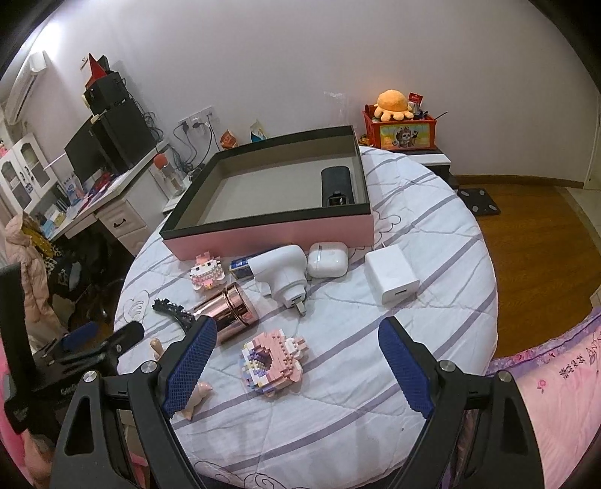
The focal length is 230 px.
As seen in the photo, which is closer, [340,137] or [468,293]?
[468,293]

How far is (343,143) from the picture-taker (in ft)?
1.24

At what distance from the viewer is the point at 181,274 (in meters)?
0.31

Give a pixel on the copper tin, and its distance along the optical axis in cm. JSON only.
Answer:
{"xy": [231, 312], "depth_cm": 20.5}

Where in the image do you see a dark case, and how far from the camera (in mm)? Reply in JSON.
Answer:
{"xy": [336, 185], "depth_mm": 313}

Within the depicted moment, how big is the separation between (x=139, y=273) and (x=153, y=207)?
905mm

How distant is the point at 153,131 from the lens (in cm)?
108.0

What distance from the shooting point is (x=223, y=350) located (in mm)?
217

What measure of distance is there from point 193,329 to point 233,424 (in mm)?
134

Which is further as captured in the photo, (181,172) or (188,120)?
(181,172)

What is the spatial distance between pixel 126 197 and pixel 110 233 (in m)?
1.01

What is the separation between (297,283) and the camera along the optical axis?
0.22 m

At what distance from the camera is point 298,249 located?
0.23 m

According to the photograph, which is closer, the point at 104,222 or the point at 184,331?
the point at 184,331

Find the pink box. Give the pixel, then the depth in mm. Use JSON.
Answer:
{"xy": [271, 235], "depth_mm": 263}

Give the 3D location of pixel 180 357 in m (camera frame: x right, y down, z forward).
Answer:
(-0.045, 0.039, 0.077)

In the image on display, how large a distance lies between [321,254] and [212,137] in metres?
1.25

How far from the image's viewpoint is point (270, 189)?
0.38 meters

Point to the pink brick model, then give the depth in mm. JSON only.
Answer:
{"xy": [271, 364], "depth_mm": 177}

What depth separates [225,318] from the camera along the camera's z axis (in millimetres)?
205

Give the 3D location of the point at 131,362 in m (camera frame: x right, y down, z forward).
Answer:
(-0.219, 0.139, 0.228)
